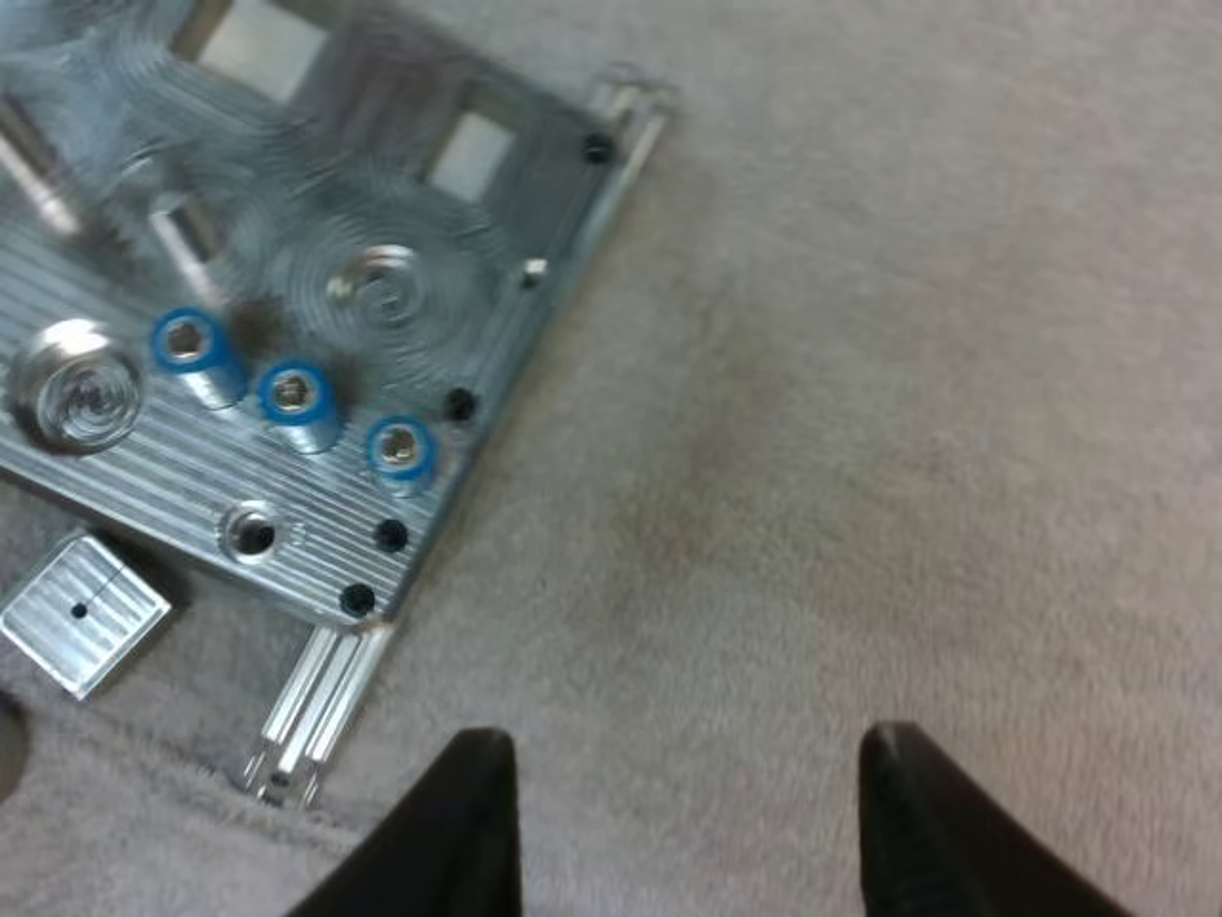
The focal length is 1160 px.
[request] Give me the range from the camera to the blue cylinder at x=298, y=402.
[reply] That's 313 mm.
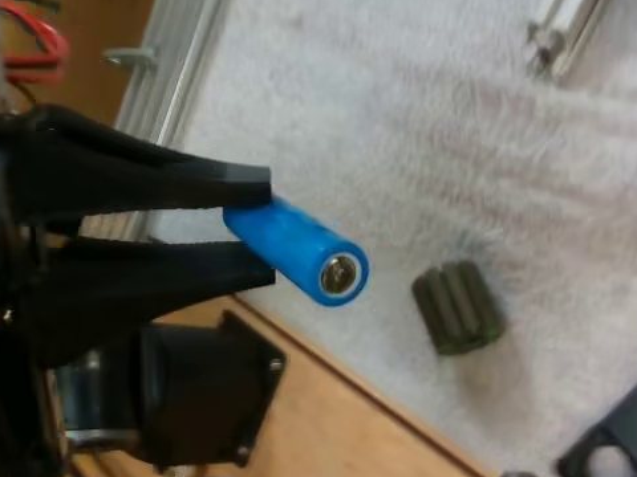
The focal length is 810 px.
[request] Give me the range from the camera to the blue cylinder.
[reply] That's 206 mm.
